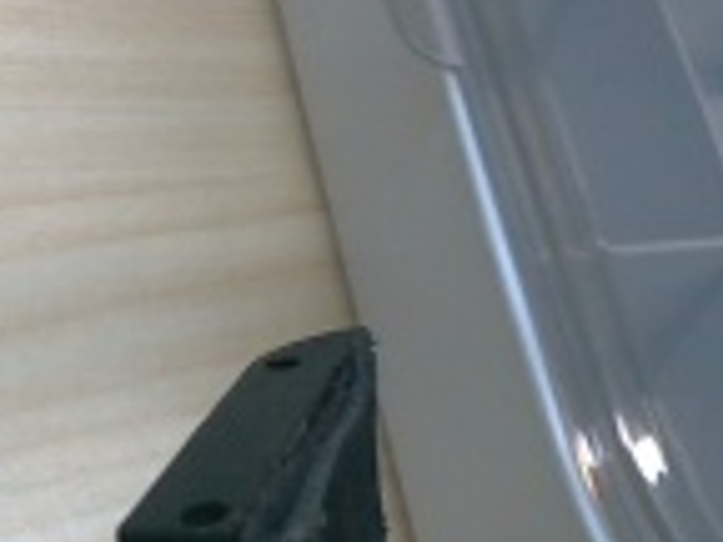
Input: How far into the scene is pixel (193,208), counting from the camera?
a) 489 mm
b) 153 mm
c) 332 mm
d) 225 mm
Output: d
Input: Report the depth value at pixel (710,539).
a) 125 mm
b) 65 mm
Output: a
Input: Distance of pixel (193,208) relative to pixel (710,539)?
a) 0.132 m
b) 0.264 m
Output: a
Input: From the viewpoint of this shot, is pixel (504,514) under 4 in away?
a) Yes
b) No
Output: b
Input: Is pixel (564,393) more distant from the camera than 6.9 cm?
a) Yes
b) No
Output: a
